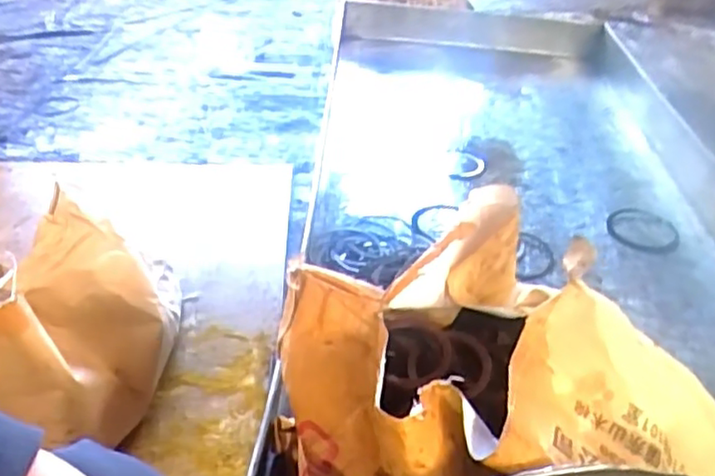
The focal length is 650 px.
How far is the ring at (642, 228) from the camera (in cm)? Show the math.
Edge pixels: (606, 220), (679, 240)
True size ≈ 13.4 cm
Size in pixels = √((679 − 606)² + (240 − 220)²) = 76 px
Depth = focal length × true size ÷ size in pixels = 650 × 13.4 ÷ 76 = 114.6 cm
